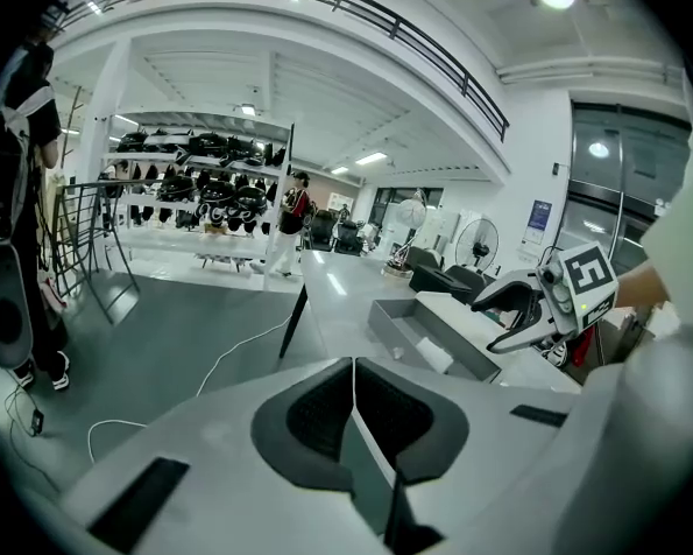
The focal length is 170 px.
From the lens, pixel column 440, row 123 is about 1.48 m away.
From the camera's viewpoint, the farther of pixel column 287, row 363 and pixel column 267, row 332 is pixel column 267, row 332.
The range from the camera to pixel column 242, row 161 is 1.16 m.
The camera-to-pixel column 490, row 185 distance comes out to 2.45 m.
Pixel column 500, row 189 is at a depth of 2.30 m.
